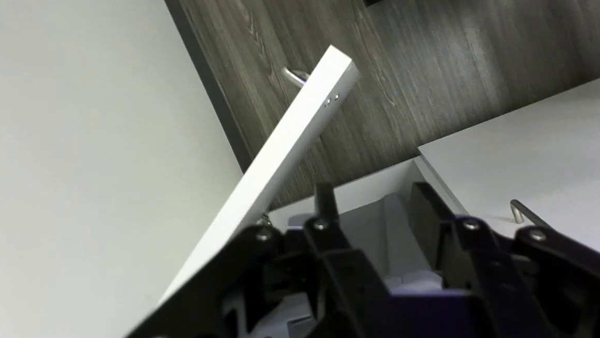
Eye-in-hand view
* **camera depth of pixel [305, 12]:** 1010 mm.
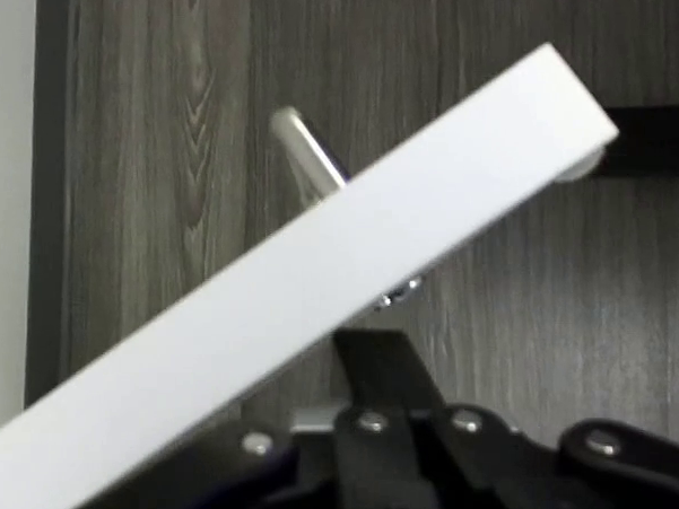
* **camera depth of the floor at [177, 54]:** 956 mm.
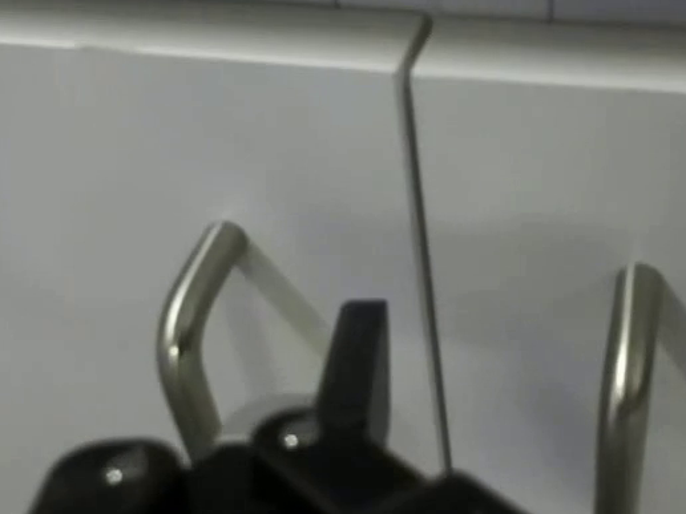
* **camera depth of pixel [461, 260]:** 192 mm.
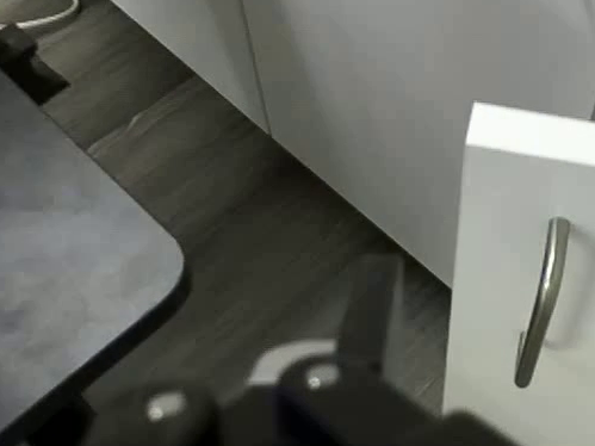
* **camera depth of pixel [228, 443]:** 115 mm.
